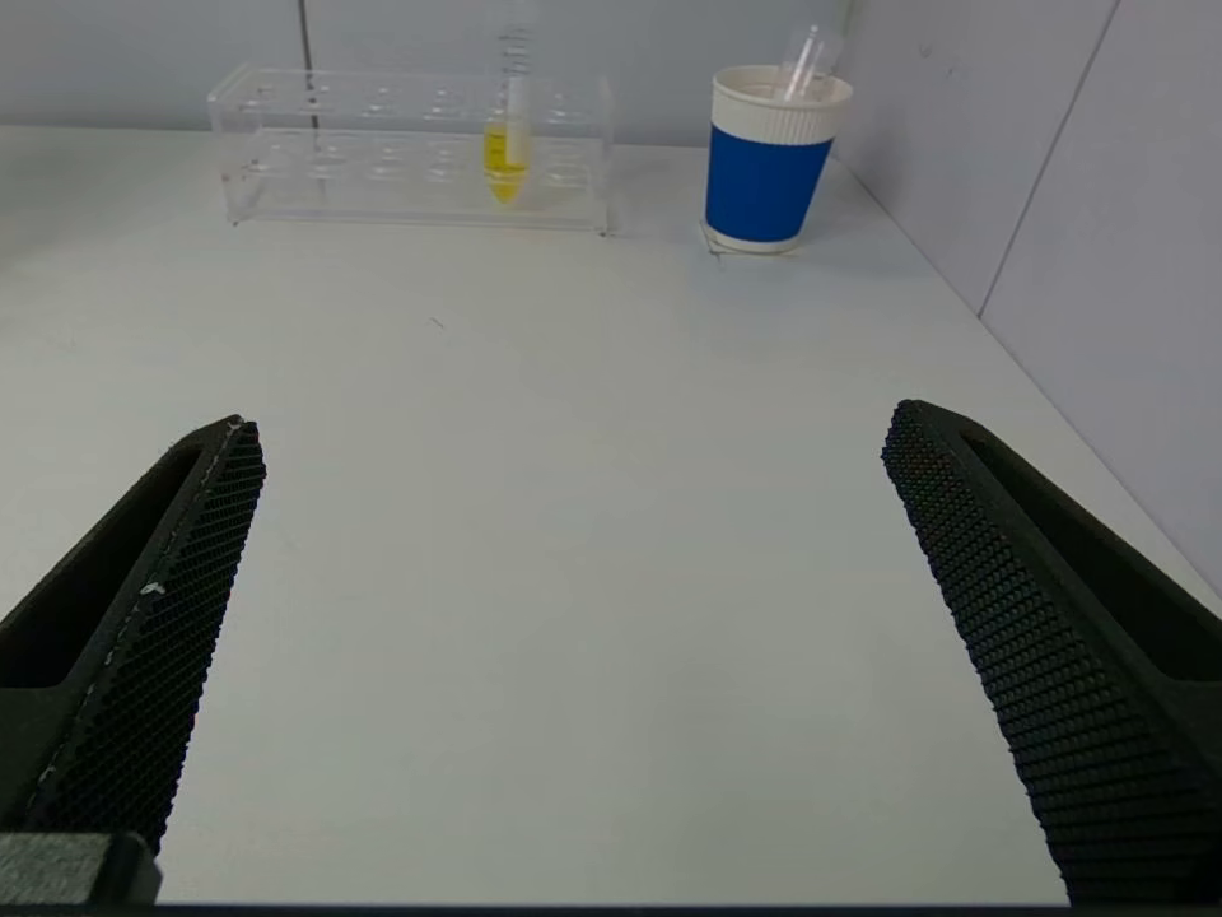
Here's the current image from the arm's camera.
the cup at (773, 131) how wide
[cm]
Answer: That'd be about 6.4 centimetres.
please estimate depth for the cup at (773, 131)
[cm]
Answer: Looks like 45.0 centimetres.
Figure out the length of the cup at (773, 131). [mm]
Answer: It comes to about 90 millimetres.
